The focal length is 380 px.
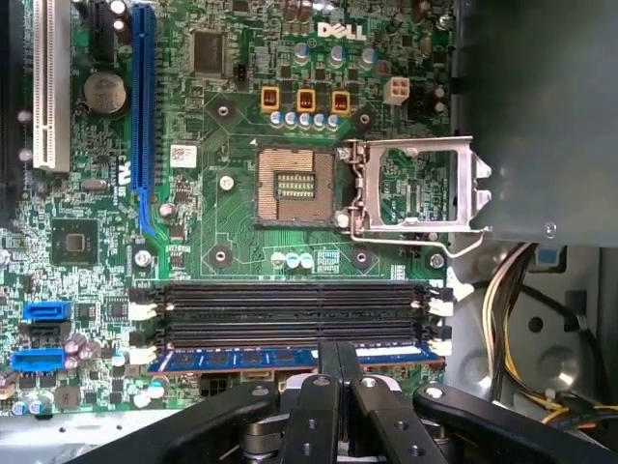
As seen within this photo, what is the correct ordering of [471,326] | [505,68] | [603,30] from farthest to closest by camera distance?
[471,326] → [505,68] → [603,30]

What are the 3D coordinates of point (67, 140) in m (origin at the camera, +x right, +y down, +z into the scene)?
(-0.118, -0.047, 0.184)

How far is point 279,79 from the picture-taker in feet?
0.656

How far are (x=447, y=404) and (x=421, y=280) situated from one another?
0.383ft

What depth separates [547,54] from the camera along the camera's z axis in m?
0.152

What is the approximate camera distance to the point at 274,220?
0.652ft

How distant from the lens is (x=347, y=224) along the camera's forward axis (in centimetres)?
20.5

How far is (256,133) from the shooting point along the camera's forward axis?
0.199 metres

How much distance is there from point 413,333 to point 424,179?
85 millimetres

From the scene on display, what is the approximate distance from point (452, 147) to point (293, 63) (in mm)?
94

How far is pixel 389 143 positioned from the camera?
198mm

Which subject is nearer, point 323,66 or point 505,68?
point 505,68

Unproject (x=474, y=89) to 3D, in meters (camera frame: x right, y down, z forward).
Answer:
(0.090, -0.080, 0.206)

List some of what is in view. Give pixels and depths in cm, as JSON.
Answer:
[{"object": "ram", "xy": [291, 357], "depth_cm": 18.4}]

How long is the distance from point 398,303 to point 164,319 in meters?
0.121

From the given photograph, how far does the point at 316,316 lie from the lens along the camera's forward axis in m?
0.203

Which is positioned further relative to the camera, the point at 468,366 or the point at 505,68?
the point at 468,366

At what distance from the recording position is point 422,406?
103mm
